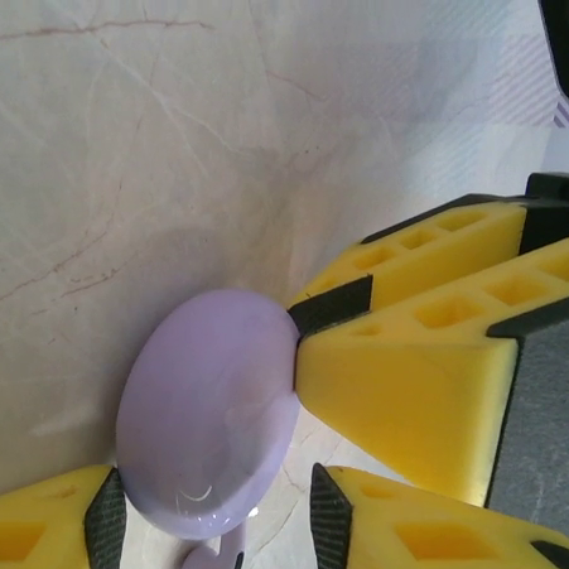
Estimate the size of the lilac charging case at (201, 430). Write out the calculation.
Actual size ≈ 4.9 cm
Endpoints: (168, 532), (248, 291)
Size in the image = √((248 − 168)² + (532 − 291)²) = 254 px
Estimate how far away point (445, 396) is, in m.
0.083
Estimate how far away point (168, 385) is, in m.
0.086
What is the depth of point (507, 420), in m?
0.081
